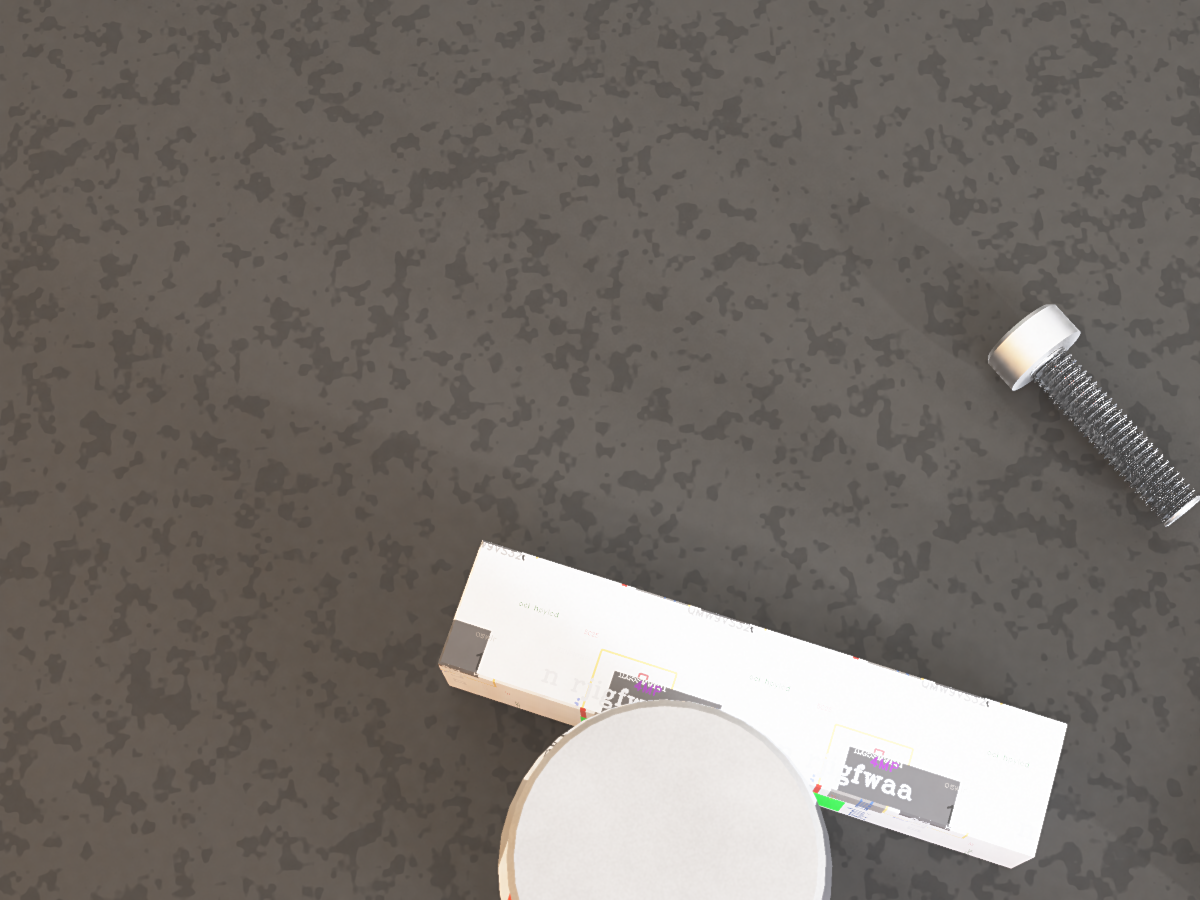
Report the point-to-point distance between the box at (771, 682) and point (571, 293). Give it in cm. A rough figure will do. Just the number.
17
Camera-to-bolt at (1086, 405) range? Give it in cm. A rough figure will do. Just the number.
61
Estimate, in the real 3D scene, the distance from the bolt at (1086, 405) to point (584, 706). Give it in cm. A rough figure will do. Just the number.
20
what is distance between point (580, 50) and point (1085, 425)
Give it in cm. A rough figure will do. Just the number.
24
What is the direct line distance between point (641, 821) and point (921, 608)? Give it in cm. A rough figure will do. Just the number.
20
